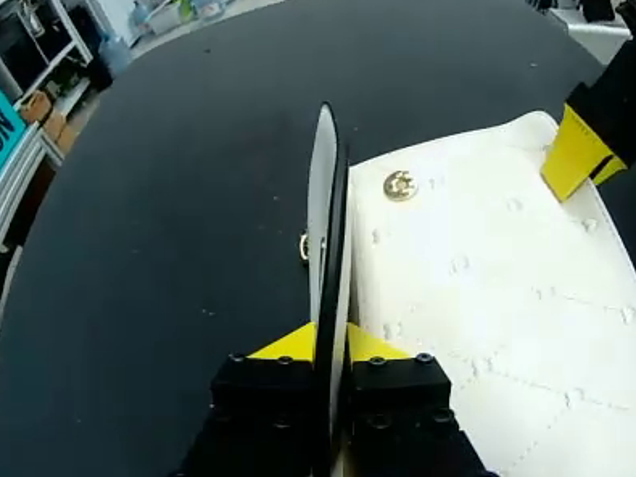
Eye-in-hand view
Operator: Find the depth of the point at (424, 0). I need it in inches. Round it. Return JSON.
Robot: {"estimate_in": 15}
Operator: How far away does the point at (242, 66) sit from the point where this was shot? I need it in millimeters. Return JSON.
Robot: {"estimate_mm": 371}
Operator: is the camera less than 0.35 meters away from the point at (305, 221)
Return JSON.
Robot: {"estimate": true}
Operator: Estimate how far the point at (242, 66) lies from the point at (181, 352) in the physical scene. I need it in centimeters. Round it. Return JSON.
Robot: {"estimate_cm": 33}
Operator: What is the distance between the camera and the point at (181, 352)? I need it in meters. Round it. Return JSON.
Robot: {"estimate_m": 0.20}
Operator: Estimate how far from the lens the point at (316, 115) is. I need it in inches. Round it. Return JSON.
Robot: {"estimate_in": 11}
